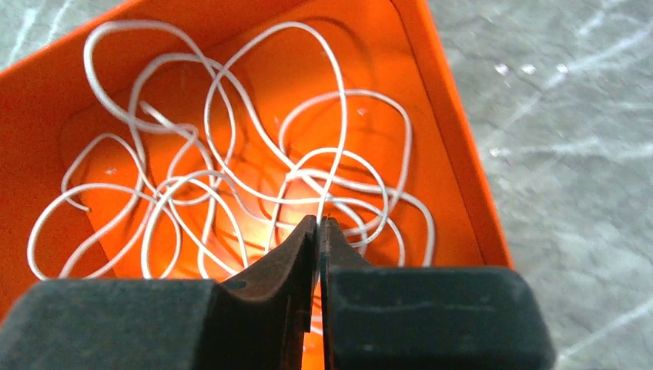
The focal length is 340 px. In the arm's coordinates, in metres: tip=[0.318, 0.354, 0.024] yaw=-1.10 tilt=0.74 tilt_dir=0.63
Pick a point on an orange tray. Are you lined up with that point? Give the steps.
Orange tray: at (380, 34)
Where the gripper would land if lowered straight down: (324, 219)
Error right in the image ~ 0.025 m
Error up in the image ~ 0.083 m
Image right, in the arm's axes = (cos(yaw), sin(yaw)) = (cos(-1.10), sin(-1.10)) = (0.454, -0.891)
Image up, in the arm's axes = (-sin(yaw), cos(yaw)) = (0.891, 0.454)
Move = error right * image right + error up * image up = 0.025 * (0.454, -0.891) + 0.083 * (0.891, 0.454) = (0.085, 0.015) m
Goal = tip + move = (0.318, 0.354) + (0.085, 0.015) = (0.403, 0.369) m
Length of the move = sqrt(0.085**2 + 0.015**2) = 0.086 m
Lined up (within 0.02 m)? 0.086 >= 0.02, so no
